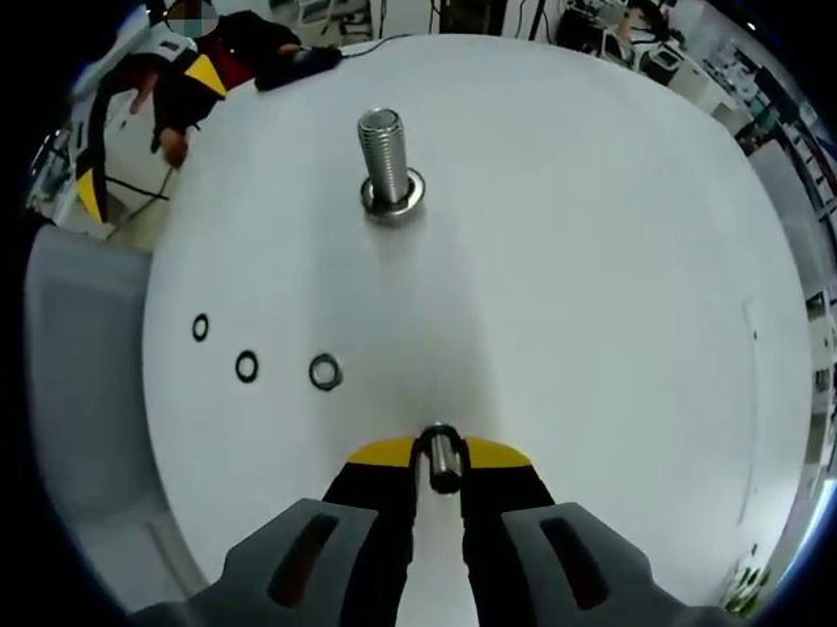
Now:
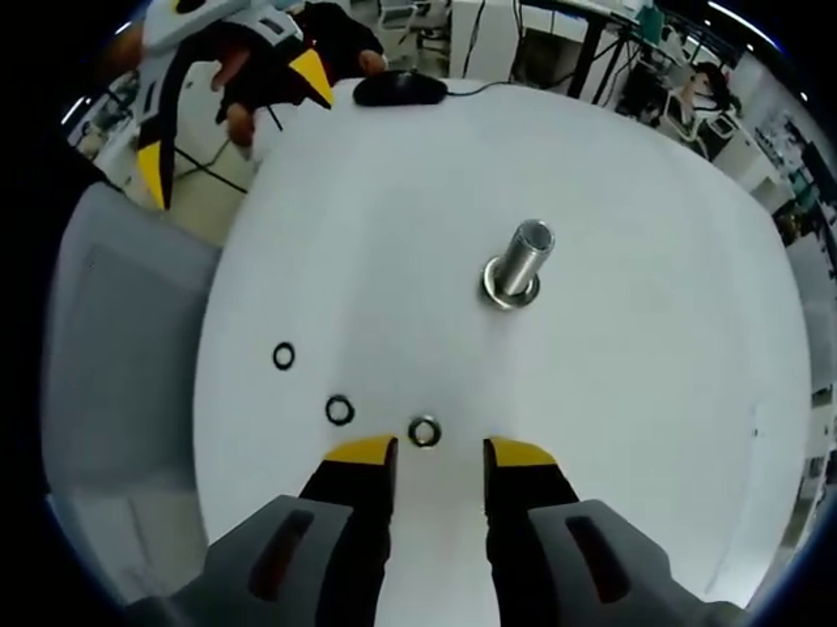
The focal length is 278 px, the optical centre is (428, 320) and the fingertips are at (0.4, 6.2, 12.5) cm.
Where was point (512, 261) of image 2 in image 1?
[374, 163]
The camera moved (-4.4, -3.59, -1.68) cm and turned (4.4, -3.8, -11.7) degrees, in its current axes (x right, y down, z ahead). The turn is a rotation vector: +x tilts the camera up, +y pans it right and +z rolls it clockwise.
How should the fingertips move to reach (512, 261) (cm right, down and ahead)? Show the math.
Same point in image 1: (374, 163)
Lens distortion: significant, but it mostly cancels in the depth
With the camera's turn undone = (374, 163) rotated by (-4.4, 3.8, 11.7) degrees = (424, 185)
Disparity in x = 424 − 512 = -88 px
Pixels from centre = 424 − 428 = -4 px
Depth = (focal length × move right − pixels from centre × move ahead) / disparity = (278 × (-4.4) − (-4) × (-1.68)) / (-88) = (-1223.2 − 6.72) / (-88) = -1229.92 / (-88) = 14.0 cm
Right of the camera ≈ 4.4 cm
Down from the camera ≈ -3.1 cm
Offset = (right, down, depth) − fingertips = (4.4, -3.1, 14.0) − (0.4, 6.2, 12.5) = (4.0, -9.3, 1.5) cm
If I closed now, would that point be between the fingertips? no
